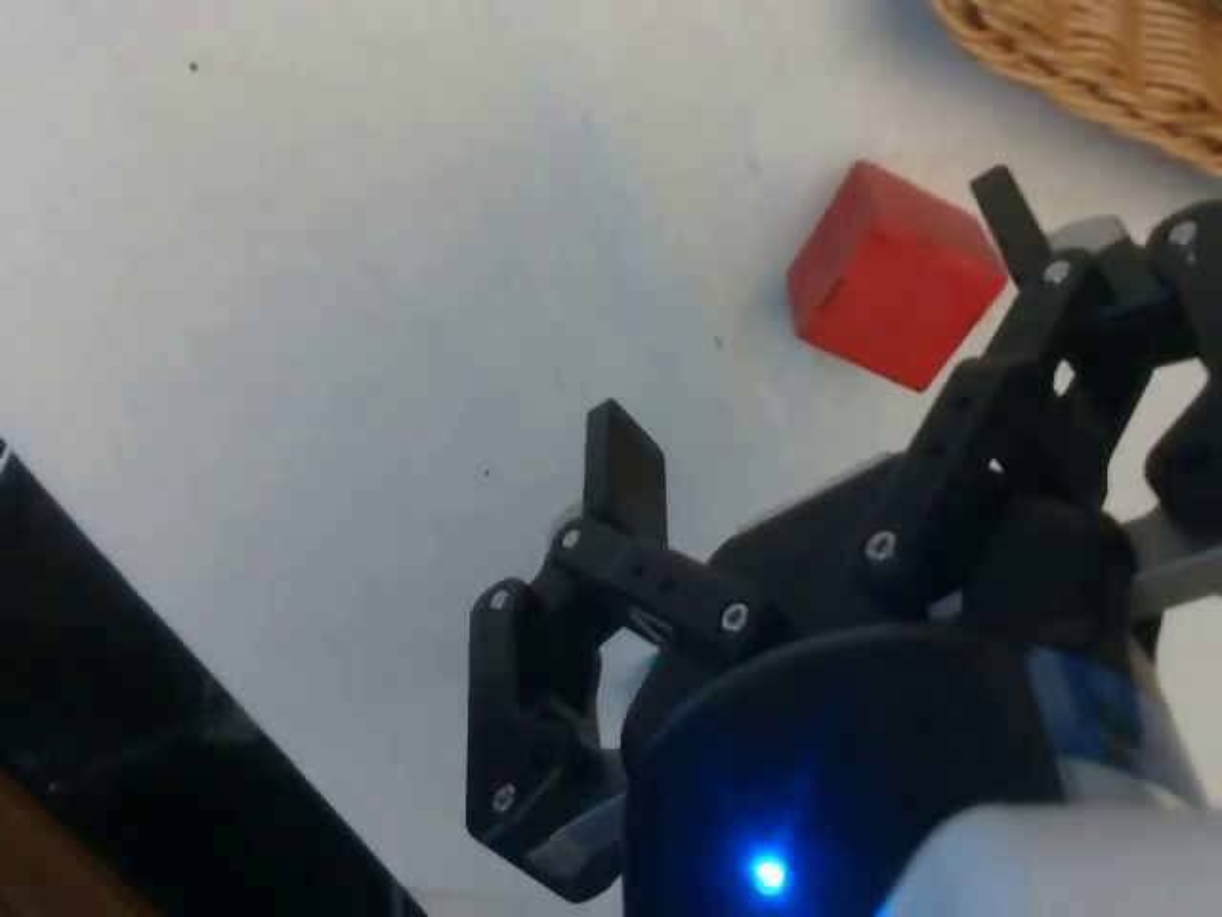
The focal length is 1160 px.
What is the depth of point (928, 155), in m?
0.395
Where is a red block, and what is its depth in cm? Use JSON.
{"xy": [898, 274], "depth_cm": 36.6}
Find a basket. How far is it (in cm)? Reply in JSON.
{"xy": [1089, 60], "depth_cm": 32.3}
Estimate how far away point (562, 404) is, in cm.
45.9
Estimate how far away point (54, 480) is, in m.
0.492
